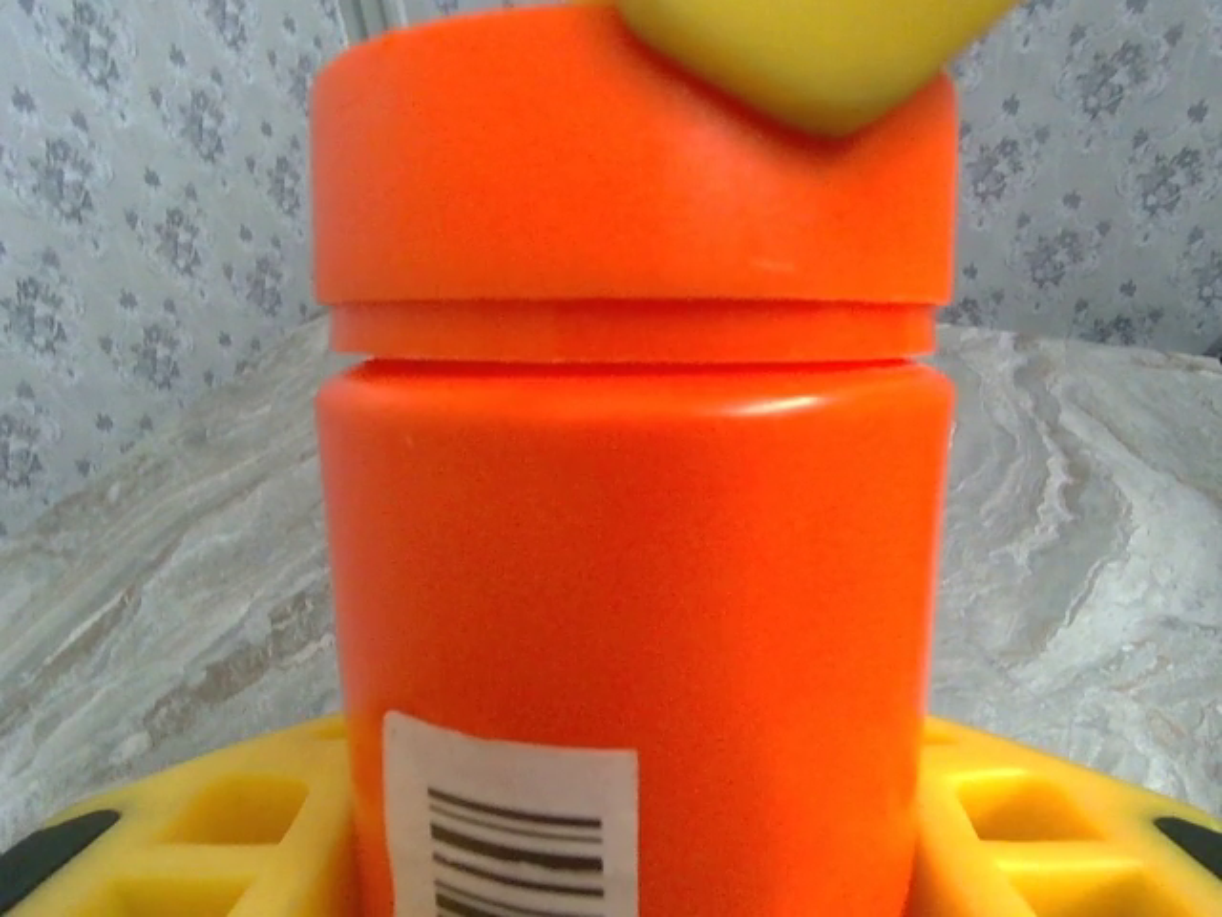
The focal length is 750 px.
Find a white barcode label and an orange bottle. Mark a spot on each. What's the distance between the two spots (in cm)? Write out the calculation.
White barcode label: at (503, 830), depth ≈ 5.0 cm
Orange bottle: at (634, 440), depth ≈ 4.2 cm
Offset in the image plane ≈ 2.7 cm
Depth offset = 5.0 - 4.2 = 0.8 cm
Straight-line distance = √(offset in the image plane² + depth offset²) = √(2.7² + 0.8²) = 2.8 cm
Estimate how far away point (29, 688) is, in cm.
36.7
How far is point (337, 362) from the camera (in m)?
0.59
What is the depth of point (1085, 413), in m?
0.49
